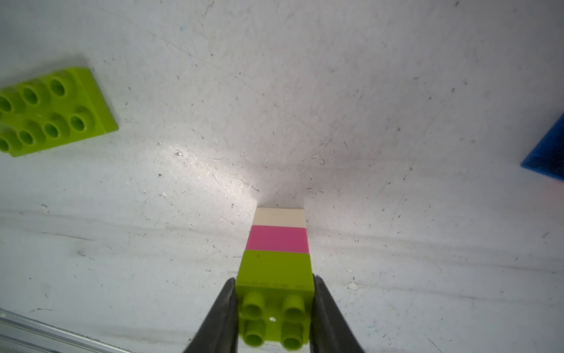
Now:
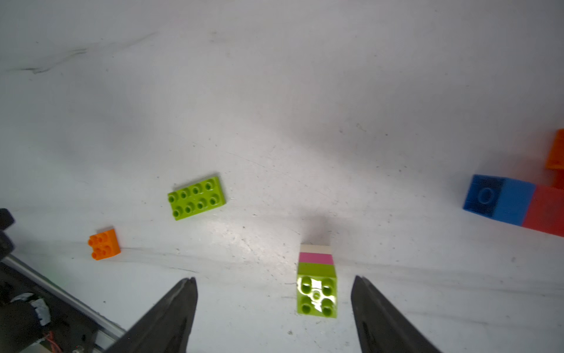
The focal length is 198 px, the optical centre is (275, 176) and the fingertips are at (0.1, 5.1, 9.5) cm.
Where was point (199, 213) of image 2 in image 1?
[60, 147]
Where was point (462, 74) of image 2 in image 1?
out of view
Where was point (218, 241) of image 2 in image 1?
[116, 196]
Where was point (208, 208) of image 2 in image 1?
[74, 138]
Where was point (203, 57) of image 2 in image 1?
out of view
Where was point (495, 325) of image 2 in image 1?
[484, 300]
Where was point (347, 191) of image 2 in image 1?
[351, 122]
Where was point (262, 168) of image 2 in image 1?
[187, 59]
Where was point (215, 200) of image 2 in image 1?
[84, 121]
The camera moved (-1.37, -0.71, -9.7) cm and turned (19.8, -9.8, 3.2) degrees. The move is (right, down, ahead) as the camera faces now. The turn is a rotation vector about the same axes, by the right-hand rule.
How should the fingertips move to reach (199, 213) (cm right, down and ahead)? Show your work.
Same point in image 1: (60, 147)
Lens distortion: small
Without the rotation = (60, 147) rotated by (-19.8, 9.8, -3.2) degrees = (120, 225)
Parallax in x = 120 - 199 = -79 px
Pixels from centre = 120 - 275 = -155 px
Depth = (focal length · move right - pixels from centre · move ahead) / parallax = (198 · (-1.37) - (-155) · (-9.7)) / (-79) = (-271.26 - 1503.5) / (-79) = -1774.76 / (-79) = 22.5 cm
Right of the camera ≈ -8.6 cm
Down from the camera ≈ 4.0 cm
Offset = (right, down, depth) - fingertips = (-8.6, 4.0, 22.5) - (0.1, 5.1, 9.5) = (-8.7, -1.1, 13.0) cm
Between the fingers? no
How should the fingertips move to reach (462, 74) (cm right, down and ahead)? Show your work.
Same point in image 1: out of view, so can't triangulate
Depth ≈ 17.6 cm
Right of the camera ≈ 16.7 cm
Down from the camera ≈ -8.5 cm
Offset = (right, down, depth) - fingertips = (16.7, -8.5, 17.6) - (0.1, 5.1, 9.5) = (16.6, -13.6, 8.1) cm
Between the fingers? no
